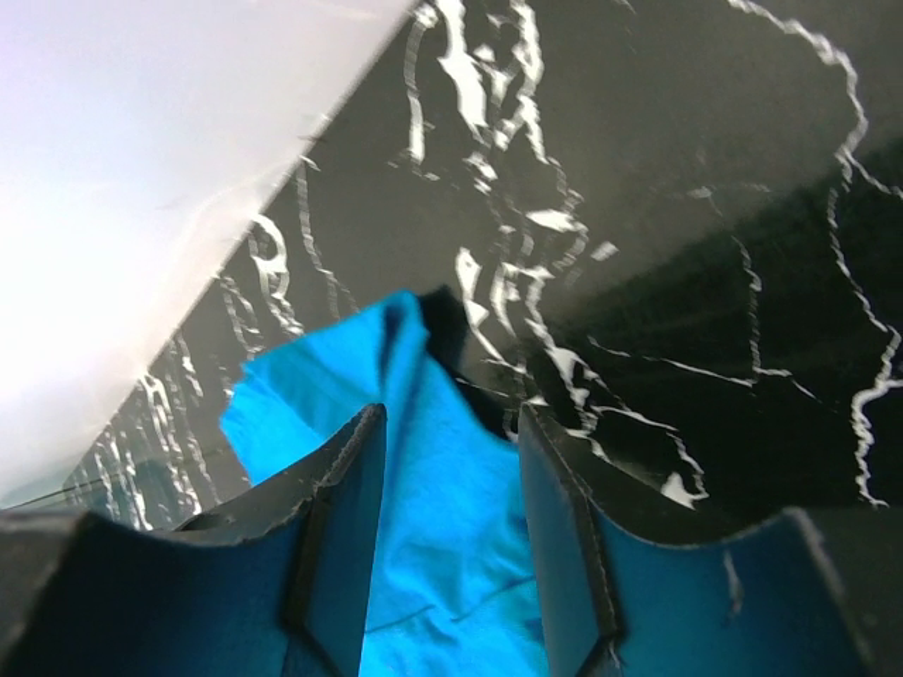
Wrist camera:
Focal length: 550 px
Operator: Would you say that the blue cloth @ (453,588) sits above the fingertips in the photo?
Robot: no
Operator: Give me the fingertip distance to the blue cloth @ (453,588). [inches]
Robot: 2.8 inches
